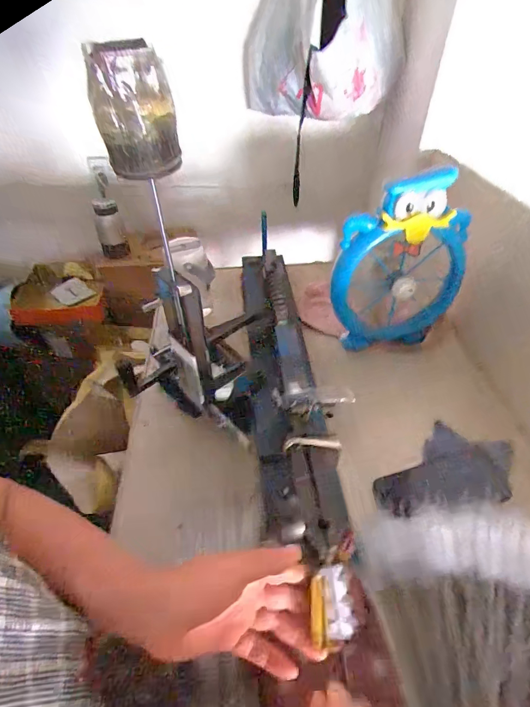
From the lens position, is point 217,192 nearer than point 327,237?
Yes

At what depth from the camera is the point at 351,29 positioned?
0.68 meters

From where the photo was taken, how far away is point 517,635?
0.32 m

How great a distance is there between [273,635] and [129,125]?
16.42 inches

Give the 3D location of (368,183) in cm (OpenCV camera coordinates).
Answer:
(38.1, -62.6, 138.3)

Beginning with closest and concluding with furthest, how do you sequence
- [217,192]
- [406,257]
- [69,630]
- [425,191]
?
1. [69,630]
2. [425,191]
3. [406,257]
4. [217,192]

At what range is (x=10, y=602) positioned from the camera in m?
0.23

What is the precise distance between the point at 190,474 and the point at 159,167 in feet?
1.79

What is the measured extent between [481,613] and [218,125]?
82.6 centimetres

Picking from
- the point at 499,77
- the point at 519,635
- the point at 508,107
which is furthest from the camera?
the point at 508,107

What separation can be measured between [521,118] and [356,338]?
0.81 meters

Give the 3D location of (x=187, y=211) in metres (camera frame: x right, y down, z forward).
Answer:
(-0.259, -0.475, 1.259)

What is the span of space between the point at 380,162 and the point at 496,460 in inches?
43.61

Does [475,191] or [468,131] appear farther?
[468,131]

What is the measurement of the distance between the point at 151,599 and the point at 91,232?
1.17 m

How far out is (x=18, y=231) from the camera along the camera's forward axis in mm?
1188

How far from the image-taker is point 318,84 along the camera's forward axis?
29.76 inches

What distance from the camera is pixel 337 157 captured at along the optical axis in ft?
4.07

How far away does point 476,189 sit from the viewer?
0.64m

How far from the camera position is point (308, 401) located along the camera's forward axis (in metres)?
0.43

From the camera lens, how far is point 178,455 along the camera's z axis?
0.70 m

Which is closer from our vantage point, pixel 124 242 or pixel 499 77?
pixel 499 77

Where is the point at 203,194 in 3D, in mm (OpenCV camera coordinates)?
(-201, -520, 1228)
